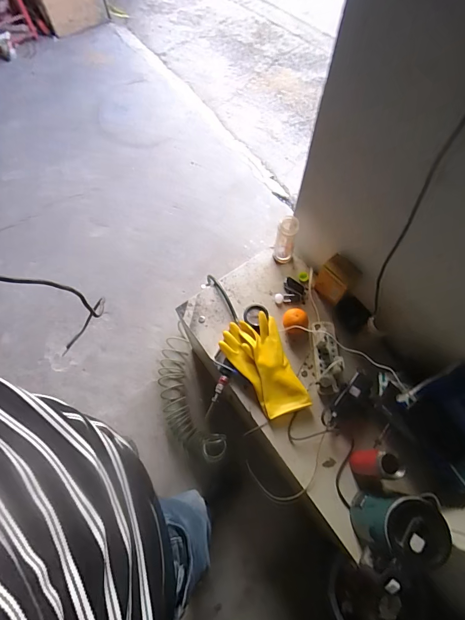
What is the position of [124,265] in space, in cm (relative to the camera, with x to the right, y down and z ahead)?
(-44.6, -18.2, 142.3)

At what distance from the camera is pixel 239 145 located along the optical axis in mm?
1631

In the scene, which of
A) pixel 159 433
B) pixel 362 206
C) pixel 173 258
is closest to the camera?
pixel 362 206

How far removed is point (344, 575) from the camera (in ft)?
2.787

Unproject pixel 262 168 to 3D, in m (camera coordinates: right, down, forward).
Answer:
(0.135, -0.637, 1.559)

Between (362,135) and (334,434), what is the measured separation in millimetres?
664

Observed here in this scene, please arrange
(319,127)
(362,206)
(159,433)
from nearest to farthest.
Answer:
(319,127), (362,206), (159,433)

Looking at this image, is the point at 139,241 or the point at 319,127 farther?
the point at 139,241

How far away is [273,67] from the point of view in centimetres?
168.7

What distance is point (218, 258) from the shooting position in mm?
1377

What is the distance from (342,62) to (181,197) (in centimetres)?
106.7

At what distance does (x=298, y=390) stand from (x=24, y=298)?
1.144 metres

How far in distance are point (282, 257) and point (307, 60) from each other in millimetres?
1265

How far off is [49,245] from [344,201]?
1221mm

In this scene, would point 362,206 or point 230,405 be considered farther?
point 230,405

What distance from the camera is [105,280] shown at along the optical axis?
1401 mm

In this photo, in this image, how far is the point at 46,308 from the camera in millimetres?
1356

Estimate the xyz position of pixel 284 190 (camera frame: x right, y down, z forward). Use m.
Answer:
(0.228, -0.526, 1.527)

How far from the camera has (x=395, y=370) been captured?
0.836m

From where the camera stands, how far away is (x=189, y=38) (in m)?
1.882

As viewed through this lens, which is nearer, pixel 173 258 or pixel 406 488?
pixel 406 488

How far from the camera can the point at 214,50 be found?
1.805 metres

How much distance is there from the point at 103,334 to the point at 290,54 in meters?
1.614
